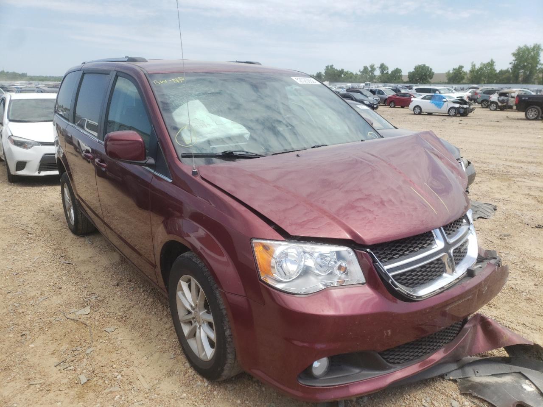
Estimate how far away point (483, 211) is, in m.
5.879
